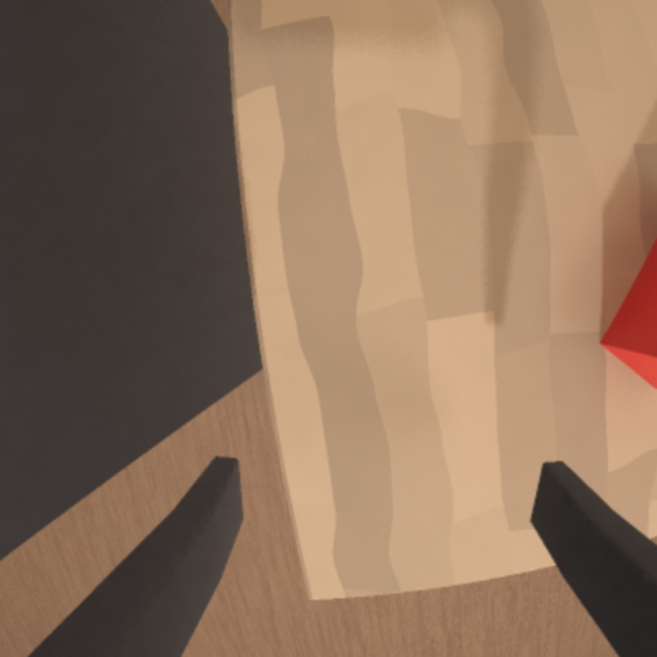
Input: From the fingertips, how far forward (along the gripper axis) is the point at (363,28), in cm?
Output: About 6.4 centimeters
